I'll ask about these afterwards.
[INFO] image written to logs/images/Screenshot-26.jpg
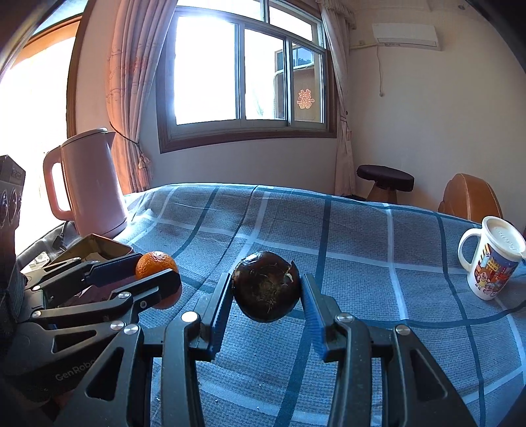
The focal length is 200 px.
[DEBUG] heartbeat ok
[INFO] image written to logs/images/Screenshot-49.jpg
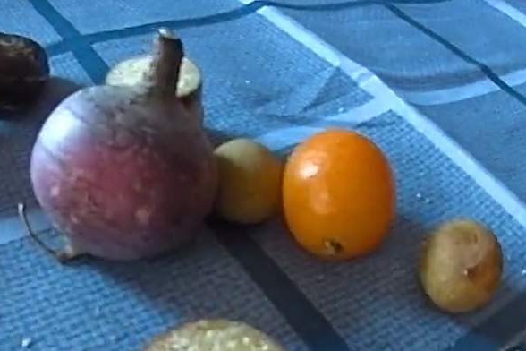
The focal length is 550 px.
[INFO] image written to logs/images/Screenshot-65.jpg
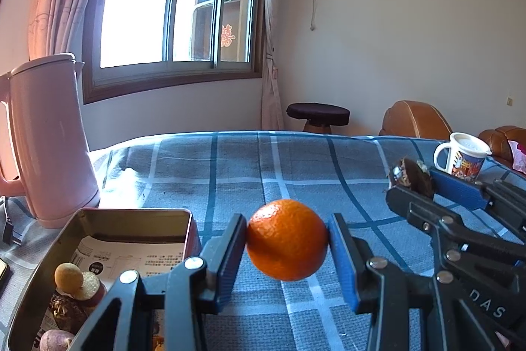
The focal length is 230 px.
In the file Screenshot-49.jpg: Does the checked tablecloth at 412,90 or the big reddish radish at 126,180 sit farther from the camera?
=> That would be the checked tablecloth.
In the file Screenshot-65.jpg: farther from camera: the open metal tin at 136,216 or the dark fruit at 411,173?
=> Looks like the open metal tin.
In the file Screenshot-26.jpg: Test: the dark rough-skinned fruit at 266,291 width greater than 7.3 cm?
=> nope
